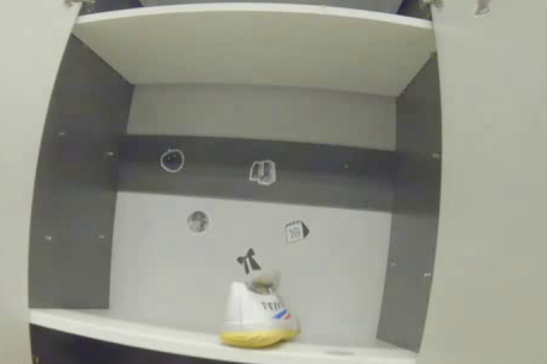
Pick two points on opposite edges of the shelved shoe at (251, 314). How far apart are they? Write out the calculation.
Real size ~ 7.7 cm
Edge pixels: (220, 329), (284, 300)
Size in the image = sqrt((284 - 220)**2 + (329 - 300)**2) = 70 px
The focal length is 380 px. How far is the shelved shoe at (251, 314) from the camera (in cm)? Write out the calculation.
Distance from the camera = focal length * real size / size in the image = 380 * 7.7 / 70 = 41.8 cm
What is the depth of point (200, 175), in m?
0.651
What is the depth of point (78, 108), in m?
0.487
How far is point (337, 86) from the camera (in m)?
0.613
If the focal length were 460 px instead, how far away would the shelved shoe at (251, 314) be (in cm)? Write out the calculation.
Distance from the camera = focal length * real size / size in the image = 460 * 7.7 / 70 = 50.6 cm
